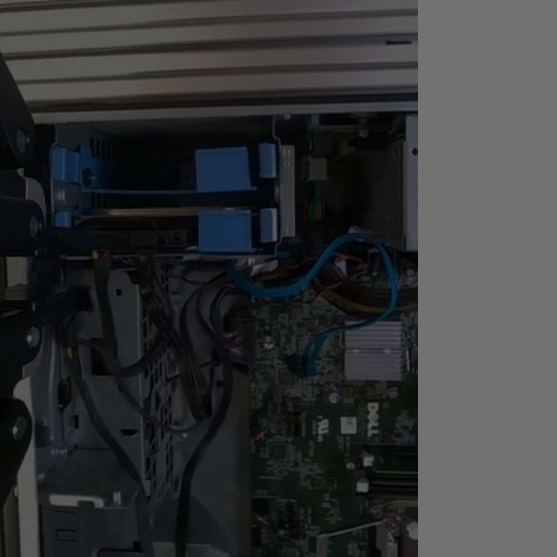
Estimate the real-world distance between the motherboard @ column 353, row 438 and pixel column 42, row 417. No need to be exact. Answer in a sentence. The direct distance between the motherboard @ column 353, row 438 and pixel column 42, row 417 works out to 229mm.
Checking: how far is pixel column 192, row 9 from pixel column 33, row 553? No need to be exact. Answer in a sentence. distance from pixel column 192, row 9 to pixel column 33, row 553 is roughly 369mm
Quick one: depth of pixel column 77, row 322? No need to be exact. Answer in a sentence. Pixel column 77, row 322 sits 330mm from the camera.
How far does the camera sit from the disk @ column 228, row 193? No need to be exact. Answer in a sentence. From the lens, the disk @ column 228, row 193 is about 262mm away.
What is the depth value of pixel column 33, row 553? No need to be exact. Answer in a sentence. The z-distance from the camera to pixel column 33, row 553 is 285mm.
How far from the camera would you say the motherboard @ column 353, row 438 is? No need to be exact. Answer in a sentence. The distance between the lens and the motherboard @ column 353, row 438 is 406mm.
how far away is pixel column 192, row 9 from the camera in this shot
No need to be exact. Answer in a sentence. From the viewpoint of this photo, pixel column 192, row 9 is 385mm away.
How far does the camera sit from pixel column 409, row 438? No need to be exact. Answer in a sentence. From where the picture was taken, pixel column 409, row 438 is about 400mm away.
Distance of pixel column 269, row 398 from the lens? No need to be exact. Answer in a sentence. The camera sees pixel column 269, row 398 at a depth of 411mm.
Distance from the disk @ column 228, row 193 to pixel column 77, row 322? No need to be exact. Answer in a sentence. The distance of pixel column 77, row 322 from the disk @ column 228, row 193 is about 133mm.
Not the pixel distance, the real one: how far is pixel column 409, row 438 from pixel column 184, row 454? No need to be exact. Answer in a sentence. The distance of pixel column 409, row 438 from pixel column 184, row 454 is about 174mm.
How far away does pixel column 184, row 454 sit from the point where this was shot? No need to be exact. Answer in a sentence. Looking through the camera, pixel column 184, row 454 is about 433mm away.
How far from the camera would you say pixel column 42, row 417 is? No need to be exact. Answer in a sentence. From the viewpoint of this photo, pixel column 42, row 417 is 313mm away.
